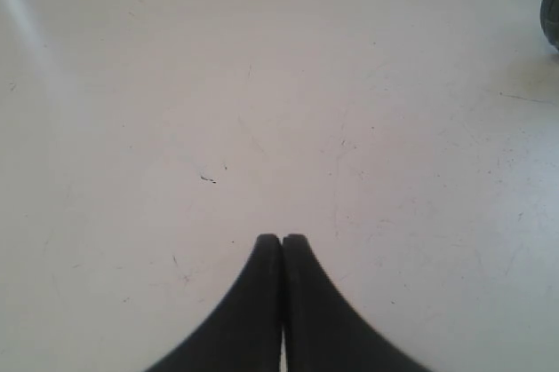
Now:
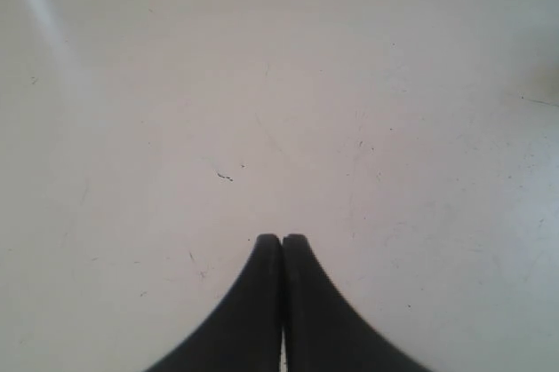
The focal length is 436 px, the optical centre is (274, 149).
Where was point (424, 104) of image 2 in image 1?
[405, 102]
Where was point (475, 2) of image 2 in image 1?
[453, 0]
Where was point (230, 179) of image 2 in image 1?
[214, 182]
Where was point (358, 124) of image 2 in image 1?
[341, 124]
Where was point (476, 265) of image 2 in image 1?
[458, 260]
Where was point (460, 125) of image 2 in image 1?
[441, 122]
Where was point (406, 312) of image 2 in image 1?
[390, 308]
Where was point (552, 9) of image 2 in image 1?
[529, 6]
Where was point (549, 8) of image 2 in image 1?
[526, 5]
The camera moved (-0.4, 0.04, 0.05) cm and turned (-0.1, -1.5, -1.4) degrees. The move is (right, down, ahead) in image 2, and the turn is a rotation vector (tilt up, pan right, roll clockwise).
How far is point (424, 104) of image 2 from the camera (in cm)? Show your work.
Match in image 1: (405, 102)
Lens distortion: small
Corrected for the turn = (405, 102) rotated by (0.1, 1.5, 1.4) degrees = (419, 104)
Disparity in x = 419 - 424 = -5 px, too small to triangulate
Depth by eye ≈ 37.4 cm
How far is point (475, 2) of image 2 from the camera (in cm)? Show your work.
Match in image 1: (453, 0)
Lens distortion: small
Corrected for the turn = (453, 0) rotated by (0.1, 1.5, 1.4) degrees = (470, 2)
Disparity in x = 470 - 475 = -5 px, too small to triangulate
Depth by eye ≈ 51.8 cm
